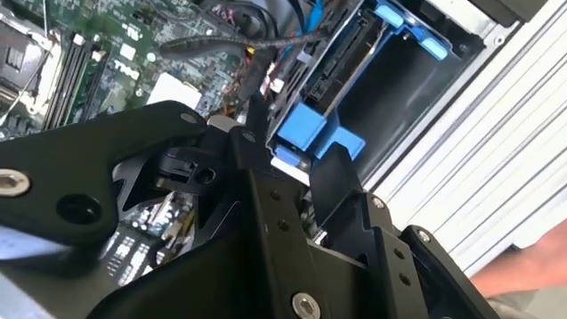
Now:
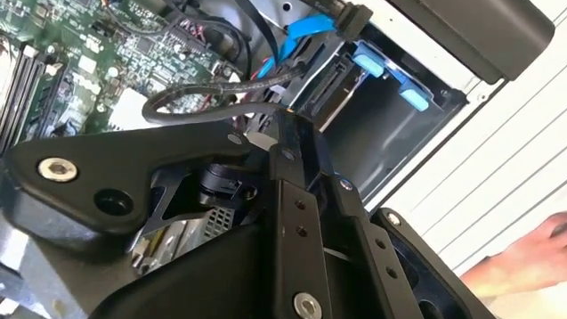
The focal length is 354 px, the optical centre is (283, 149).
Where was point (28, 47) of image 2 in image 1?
[77, 36]
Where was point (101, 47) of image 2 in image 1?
[140, 35]
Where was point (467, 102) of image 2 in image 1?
[484, 46]
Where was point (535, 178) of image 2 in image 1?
[565, 157]
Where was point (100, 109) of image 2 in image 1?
[138, 94]
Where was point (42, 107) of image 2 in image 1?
[87, 93]
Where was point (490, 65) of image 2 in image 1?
[505, 8]
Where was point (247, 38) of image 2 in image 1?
[274, 21]
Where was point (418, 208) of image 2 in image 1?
[444, 190]
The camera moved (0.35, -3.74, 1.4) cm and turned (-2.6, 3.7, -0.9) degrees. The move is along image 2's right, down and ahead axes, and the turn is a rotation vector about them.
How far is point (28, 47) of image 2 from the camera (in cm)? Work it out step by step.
Match in image 1: (77, 36)
Lens distortion: small
With the camera's turn undone = (77, 36) rotated by (2.6, -3.7, 0.9) degrees = (43, 9)
Parallax in y = 9 - 47 = -38 px
Pixels from centre = 9 - 149 = -140 px
Depth = (focal length * move down - pixels from centre * move ahead) / parallax = (354 * (-3.74) - (-140) * 1.4) / (-38) = (-1323.96 - (-196)) / (-38) = -1127.96 / (-38) = 29.7 cm
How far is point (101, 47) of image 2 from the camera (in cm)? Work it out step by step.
Match in image 1: (140, 35)
Lens distortion: small
With the camera's turn undone = (140, 35) rotated by (2.6, -3.7, 0.9) degrees = (112, 11)
Parallax in y = 11 - 47 = -36 px
Pixels from centre = 11 - 149 = -138 px
Depth = (focal length * move down - pixels from centre * move ahead) / parallax = (354 * (-3.74) - (-138) * 1.4) / (-36) = (-1323.96 - (-193.2)) / (-36) = -1130.76 / (-36) = 31.4 cm
